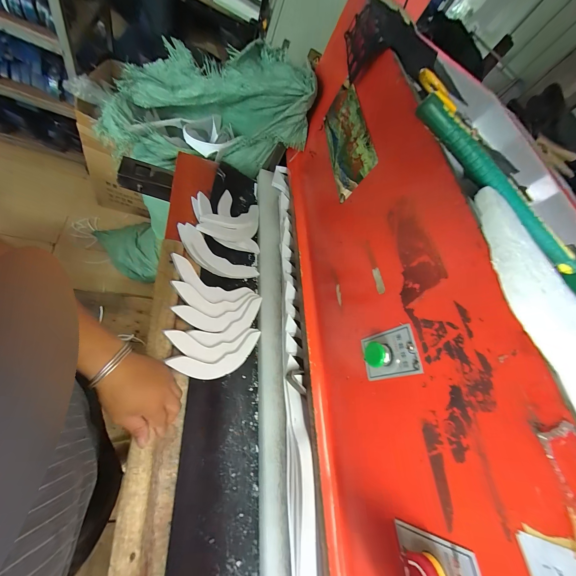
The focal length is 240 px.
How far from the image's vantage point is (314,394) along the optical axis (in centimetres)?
45.0

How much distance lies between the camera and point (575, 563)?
167 mm

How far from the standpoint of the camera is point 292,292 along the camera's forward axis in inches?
22.44

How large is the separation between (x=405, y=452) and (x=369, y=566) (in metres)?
0.151

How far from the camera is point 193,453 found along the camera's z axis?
403 mm

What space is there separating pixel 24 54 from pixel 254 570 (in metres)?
1.900

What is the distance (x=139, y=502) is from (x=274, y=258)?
496mm

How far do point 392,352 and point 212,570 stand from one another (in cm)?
41.7

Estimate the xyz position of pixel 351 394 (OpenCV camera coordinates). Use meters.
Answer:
(0.112, 0.189, 0.432)

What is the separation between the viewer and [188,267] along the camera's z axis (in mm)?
474

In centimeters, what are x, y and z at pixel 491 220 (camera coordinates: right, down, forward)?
(20.3, -6.8, 24.3)

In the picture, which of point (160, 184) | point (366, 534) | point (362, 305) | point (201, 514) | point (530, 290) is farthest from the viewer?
point (362, 305)

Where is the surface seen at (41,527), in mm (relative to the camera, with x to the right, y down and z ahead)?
(-177, 172, 175)

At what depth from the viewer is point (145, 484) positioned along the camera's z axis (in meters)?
0.337

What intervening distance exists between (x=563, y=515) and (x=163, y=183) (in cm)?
80.4

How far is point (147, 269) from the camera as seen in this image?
1292 mm

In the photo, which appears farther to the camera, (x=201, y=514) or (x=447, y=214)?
(x=201, y=514)

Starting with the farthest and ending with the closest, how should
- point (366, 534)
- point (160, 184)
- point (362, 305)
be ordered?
1. point (362, 305)
2. point (160, 184)
3. point (366, 534)

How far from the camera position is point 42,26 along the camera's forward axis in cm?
89.2

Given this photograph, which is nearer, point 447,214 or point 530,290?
point 530,290

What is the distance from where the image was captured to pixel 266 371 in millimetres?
509

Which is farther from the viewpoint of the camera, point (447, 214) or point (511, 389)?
point (447, 214)

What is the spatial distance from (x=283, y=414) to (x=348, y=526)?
0.184m
